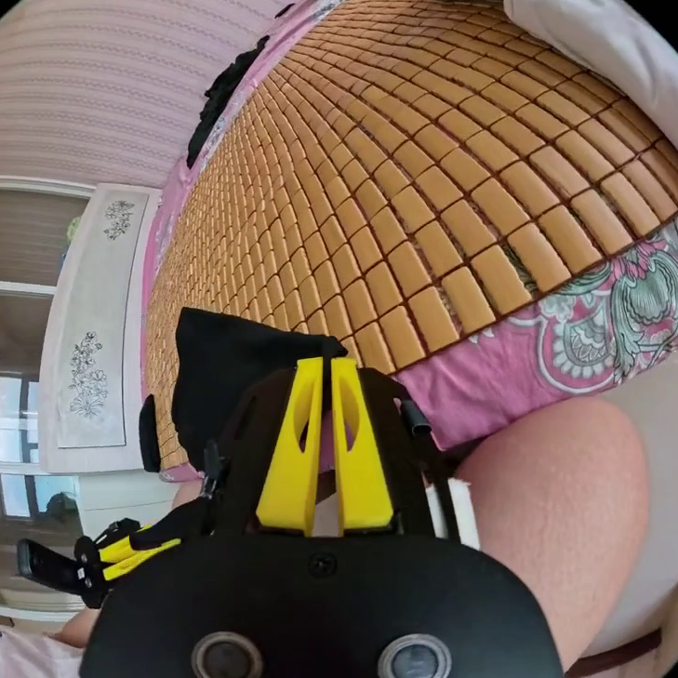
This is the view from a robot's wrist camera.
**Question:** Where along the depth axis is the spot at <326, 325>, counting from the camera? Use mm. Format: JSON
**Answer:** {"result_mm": 271}

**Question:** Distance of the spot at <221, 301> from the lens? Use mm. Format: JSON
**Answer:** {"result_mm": 462}

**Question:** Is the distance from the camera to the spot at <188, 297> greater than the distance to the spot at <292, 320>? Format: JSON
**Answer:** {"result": true}

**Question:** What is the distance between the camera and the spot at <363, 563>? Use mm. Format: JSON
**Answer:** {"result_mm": 41}

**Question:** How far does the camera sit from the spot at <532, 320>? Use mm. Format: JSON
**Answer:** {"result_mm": 153}

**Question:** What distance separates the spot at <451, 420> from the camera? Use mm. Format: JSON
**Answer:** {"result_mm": 182}

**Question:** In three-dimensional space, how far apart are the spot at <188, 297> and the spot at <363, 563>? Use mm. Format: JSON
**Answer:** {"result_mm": 723}

